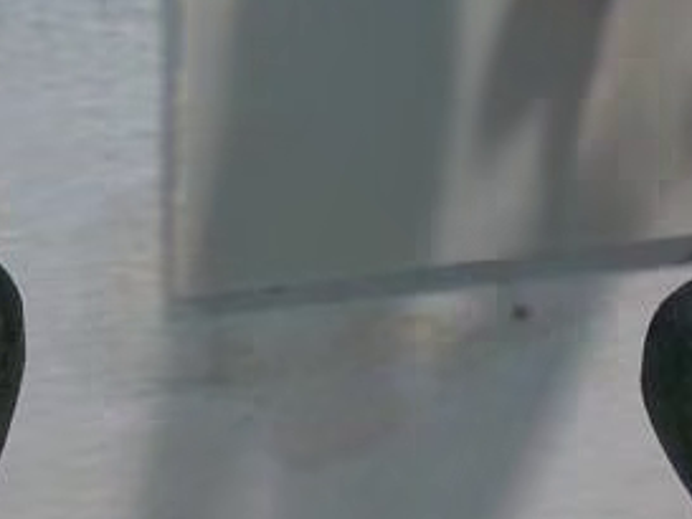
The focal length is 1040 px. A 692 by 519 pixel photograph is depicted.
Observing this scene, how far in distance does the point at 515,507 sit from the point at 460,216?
0.332ft

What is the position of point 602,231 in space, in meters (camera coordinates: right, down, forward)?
(0.066, -0.007, 0.272)

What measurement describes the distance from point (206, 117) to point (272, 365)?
6.9cm

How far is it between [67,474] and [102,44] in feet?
0.355

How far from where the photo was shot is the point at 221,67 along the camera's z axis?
0.718 feet

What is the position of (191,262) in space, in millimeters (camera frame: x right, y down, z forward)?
(-36, 1, 237)

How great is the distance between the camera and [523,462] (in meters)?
0.303

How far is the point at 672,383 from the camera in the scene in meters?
0.103

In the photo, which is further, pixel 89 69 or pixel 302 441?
pixel 302 441

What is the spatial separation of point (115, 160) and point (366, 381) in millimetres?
91

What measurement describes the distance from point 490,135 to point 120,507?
131 millimetres

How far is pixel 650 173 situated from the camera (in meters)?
0.269

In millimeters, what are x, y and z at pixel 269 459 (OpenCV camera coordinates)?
(-20, 52, 272)

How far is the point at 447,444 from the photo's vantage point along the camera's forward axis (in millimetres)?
290

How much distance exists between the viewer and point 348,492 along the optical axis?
28.6 cm

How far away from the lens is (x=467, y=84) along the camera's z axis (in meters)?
0.240

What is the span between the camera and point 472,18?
23.2 centimetres

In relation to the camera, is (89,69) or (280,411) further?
(280,411)

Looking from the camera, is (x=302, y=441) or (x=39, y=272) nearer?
(x=39, y=272)

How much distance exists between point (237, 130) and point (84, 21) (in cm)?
4.1

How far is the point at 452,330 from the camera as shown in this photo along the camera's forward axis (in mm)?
273
